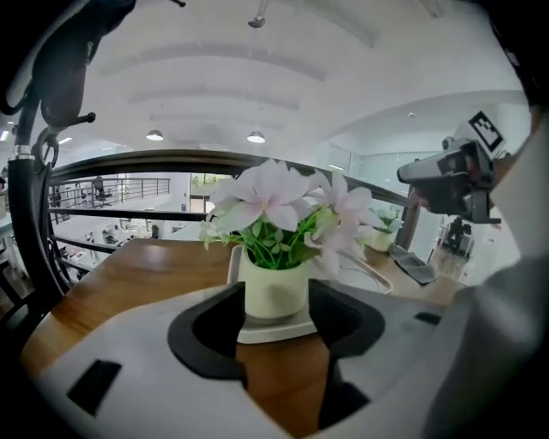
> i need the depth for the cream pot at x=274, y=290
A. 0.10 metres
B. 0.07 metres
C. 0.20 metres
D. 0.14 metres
D.
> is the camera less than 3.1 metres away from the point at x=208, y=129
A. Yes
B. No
B.
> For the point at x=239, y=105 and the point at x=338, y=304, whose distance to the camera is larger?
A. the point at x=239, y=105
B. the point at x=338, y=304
A.
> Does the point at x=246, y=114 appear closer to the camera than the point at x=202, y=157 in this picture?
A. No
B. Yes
A.
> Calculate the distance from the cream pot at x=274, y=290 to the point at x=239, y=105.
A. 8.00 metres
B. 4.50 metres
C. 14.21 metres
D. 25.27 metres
B.
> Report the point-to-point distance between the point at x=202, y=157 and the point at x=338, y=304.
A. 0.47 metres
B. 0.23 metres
A.
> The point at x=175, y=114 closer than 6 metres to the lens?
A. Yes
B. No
A.
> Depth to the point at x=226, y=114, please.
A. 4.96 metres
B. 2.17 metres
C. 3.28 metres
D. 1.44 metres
C.
